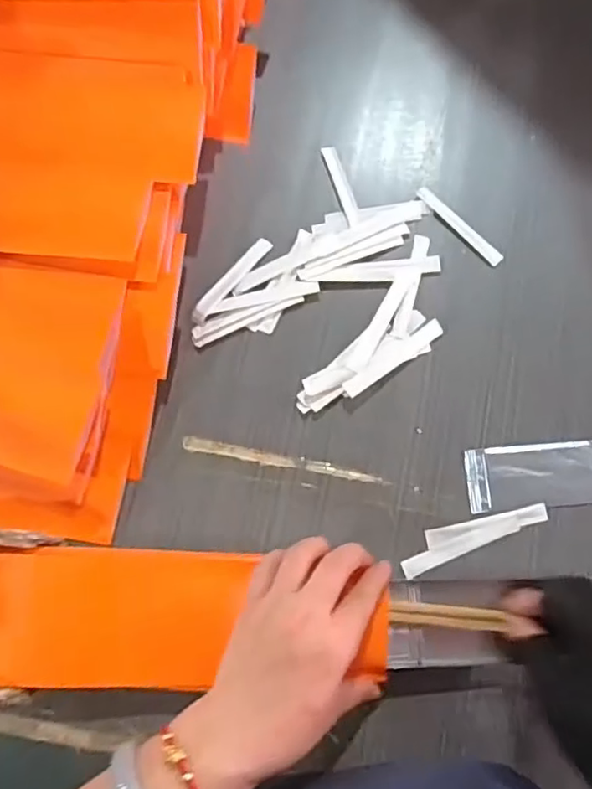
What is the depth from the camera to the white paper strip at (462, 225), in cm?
50.5
